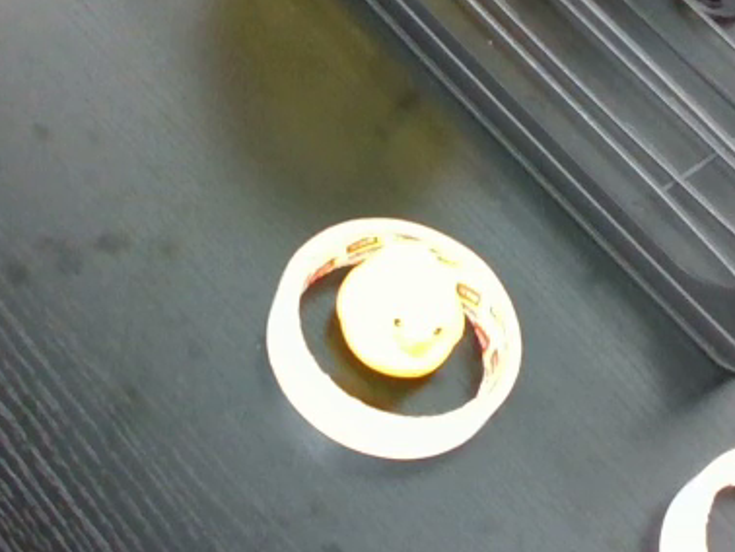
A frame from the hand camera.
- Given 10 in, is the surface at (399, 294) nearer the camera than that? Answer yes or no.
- No.
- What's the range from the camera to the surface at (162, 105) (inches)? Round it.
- About 19 in.
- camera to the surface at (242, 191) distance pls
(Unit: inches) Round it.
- About 19 in.
